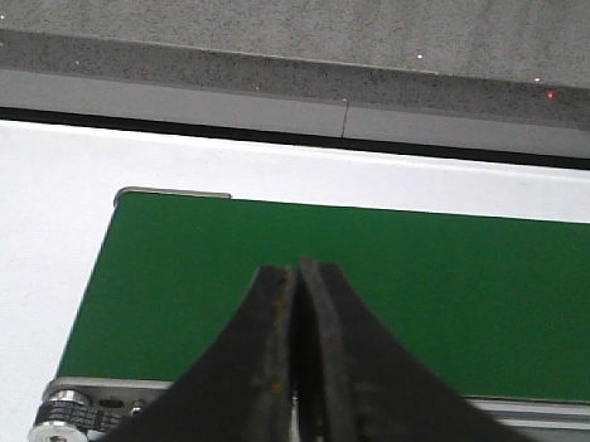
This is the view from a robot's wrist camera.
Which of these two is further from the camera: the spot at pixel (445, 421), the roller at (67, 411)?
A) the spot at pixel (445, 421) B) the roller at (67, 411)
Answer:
B
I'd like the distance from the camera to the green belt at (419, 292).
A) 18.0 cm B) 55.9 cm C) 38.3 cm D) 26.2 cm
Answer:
C
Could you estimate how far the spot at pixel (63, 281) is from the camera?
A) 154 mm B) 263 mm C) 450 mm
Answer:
C
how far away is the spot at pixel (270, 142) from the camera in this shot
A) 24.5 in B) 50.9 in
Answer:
A
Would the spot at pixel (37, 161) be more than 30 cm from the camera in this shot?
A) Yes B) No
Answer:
A
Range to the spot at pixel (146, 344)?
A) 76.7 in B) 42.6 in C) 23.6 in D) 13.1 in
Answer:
D
